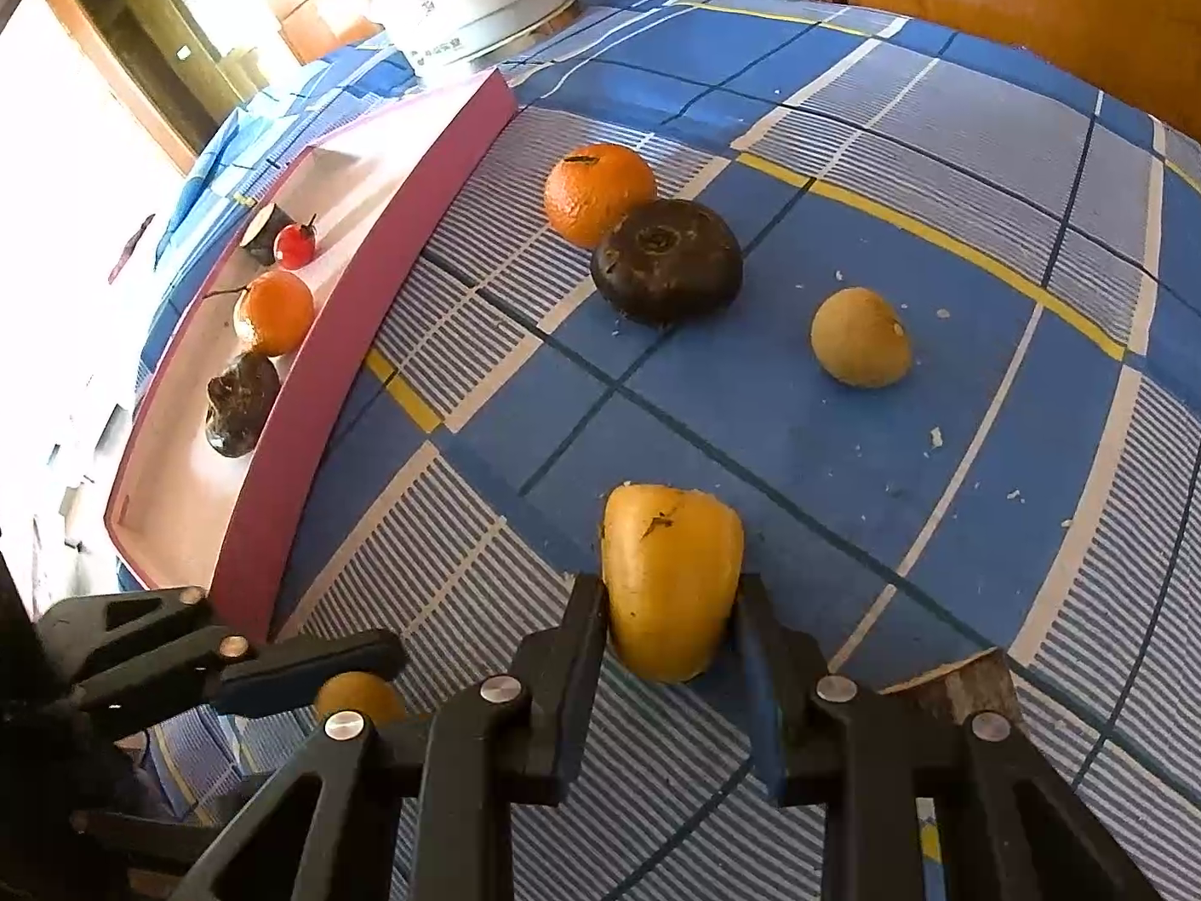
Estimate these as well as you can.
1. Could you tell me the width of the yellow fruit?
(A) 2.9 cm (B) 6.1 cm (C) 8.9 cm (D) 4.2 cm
A
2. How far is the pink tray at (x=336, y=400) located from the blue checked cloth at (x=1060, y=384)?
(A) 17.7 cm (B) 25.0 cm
B
